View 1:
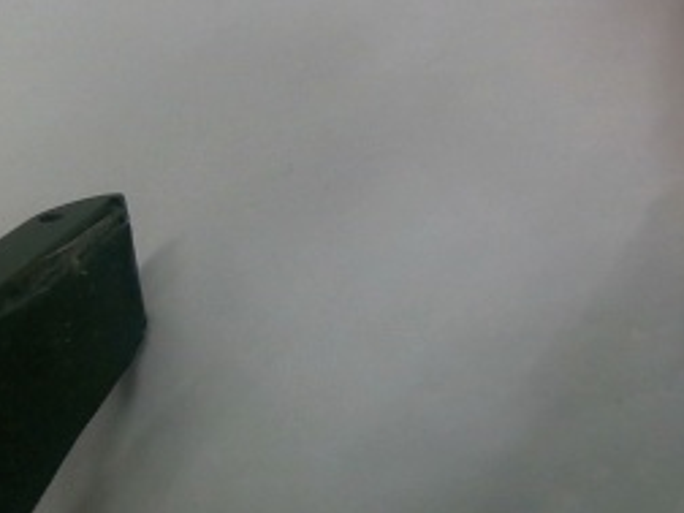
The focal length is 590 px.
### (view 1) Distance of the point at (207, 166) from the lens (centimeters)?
Roughly 10.9 centimetres.

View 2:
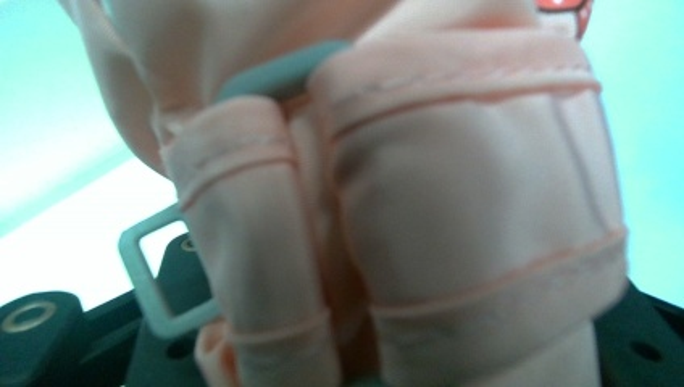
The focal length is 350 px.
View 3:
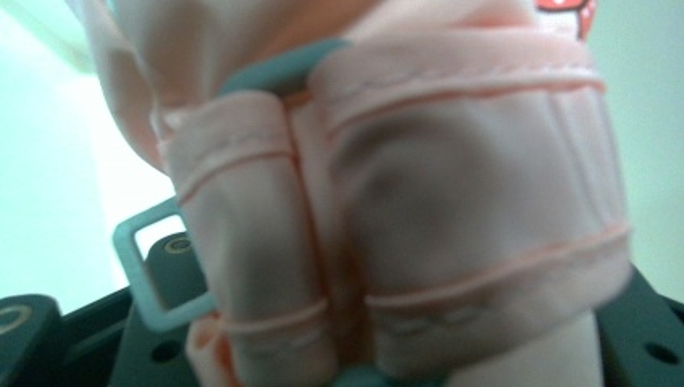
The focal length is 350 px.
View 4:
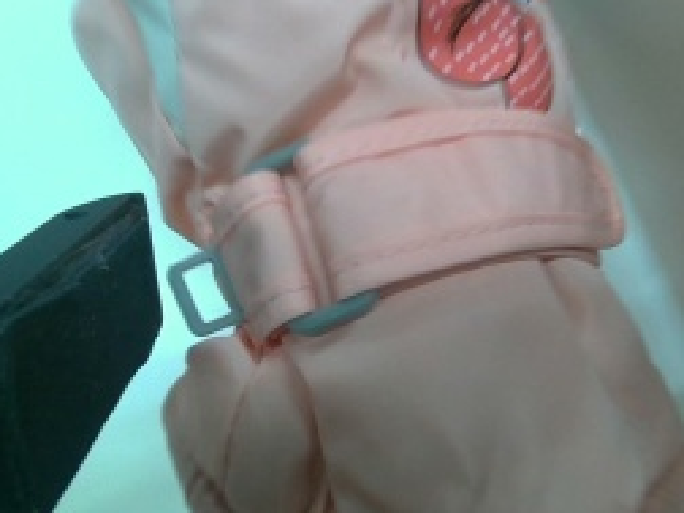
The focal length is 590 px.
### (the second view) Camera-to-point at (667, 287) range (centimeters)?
Roughly 28.7 centimetres.

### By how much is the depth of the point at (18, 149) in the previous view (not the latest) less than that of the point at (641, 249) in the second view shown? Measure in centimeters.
11.2 centimetres.

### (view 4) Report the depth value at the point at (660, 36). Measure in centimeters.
Roughly 17.8 centimetres.

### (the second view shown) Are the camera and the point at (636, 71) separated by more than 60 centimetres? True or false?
False.

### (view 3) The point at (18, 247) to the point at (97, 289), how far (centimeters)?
Roughly 4.6 centimetres.

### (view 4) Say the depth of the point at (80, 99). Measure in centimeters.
Roughly 19.4 centimetres.

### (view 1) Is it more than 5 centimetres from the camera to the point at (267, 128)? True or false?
True.

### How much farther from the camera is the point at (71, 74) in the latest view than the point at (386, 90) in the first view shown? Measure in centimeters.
8.3 centimetres.

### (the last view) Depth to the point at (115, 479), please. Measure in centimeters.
Roughly 17.6 centimetres.

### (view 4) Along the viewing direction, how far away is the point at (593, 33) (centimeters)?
Roughly 18.1 centimetres.

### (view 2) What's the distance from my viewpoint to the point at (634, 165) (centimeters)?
Roughly 31.6 centimetres.

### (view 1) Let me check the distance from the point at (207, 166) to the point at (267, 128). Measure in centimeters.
Roughly 1.3 centimetres.

